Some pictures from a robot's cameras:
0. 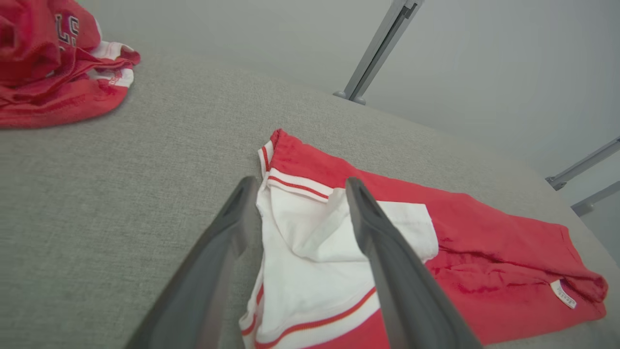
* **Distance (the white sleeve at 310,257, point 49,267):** 154 mm
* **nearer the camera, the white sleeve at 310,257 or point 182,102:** the white sleeve at 310,257
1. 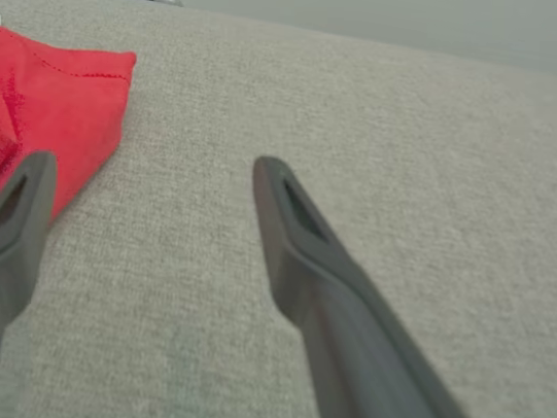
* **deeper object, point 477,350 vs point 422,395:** point 477,350
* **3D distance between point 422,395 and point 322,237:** 29 mm
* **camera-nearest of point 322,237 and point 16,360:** point 322,237
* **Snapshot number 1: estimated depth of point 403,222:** 204 mm
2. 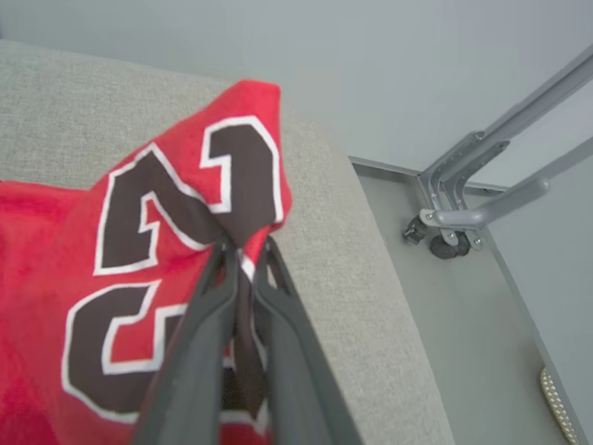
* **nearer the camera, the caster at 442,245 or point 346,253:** point 346,253
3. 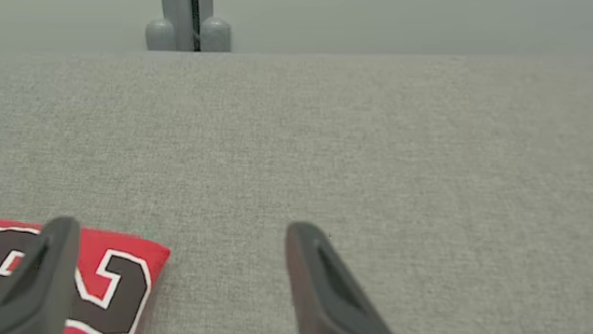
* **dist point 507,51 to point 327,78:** 409 mm
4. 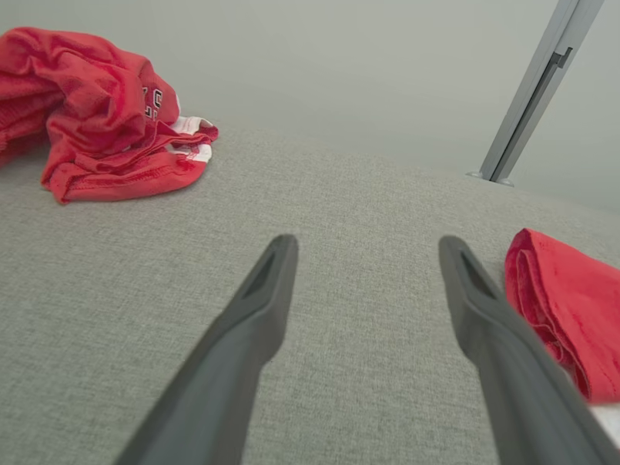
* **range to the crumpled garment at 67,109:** 291 mm
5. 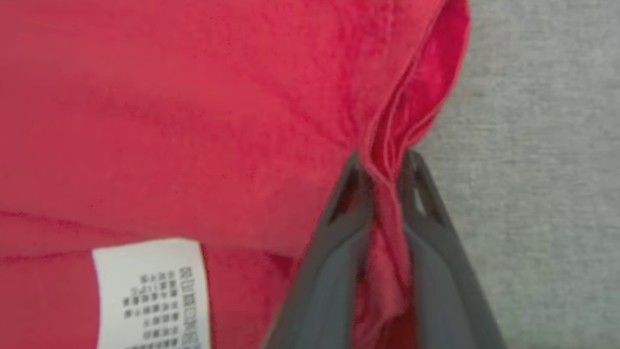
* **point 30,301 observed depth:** 122 mm
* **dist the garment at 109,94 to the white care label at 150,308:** 58 mm
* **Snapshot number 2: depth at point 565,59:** 689 mm
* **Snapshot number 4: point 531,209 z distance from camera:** 378 mm
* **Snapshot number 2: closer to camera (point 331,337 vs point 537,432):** point 331,337
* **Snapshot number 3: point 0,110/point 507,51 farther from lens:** point 507,51
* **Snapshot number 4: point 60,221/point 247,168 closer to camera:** point 60,221
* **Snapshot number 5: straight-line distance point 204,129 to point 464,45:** 74 mm
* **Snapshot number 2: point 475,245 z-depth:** 903 mm
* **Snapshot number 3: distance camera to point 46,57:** 383 mm
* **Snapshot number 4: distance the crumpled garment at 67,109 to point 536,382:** 332 mm
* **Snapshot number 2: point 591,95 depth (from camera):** 778 mm
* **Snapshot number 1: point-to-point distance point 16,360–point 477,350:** 134 mm
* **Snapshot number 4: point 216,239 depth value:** 275 mm
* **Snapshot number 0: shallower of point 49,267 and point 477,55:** point 49,267
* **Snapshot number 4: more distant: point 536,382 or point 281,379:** point 281,379
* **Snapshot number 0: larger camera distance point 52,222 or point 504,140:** point 504,140
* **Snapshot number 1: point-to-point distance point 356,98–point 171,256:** 148 mm
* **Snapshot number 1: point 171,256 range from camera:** 160 mm
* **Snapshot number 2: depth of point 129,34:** 488 mm
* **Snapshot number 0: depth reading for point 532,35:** 582 mm
